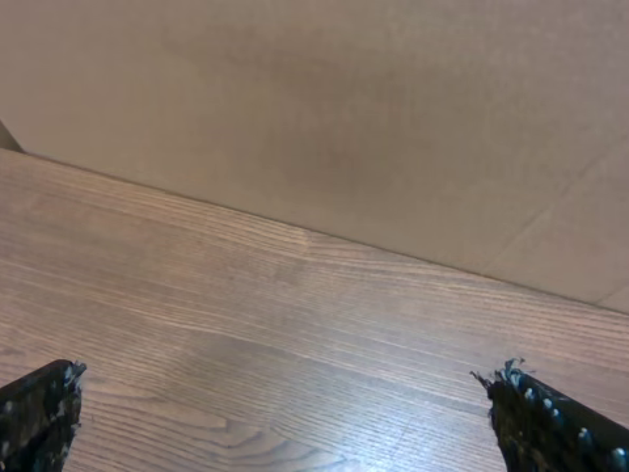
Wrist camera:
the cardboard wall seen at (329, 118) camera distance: 40.2 cm
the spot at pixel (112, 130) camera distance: 51.2 cm
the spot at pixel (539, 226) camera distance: 45.4 cm
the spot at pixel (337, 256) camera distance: 56.5 cm
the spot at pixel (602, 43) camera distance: 28.3 cm
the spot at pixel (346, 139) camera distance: 42.0 cm
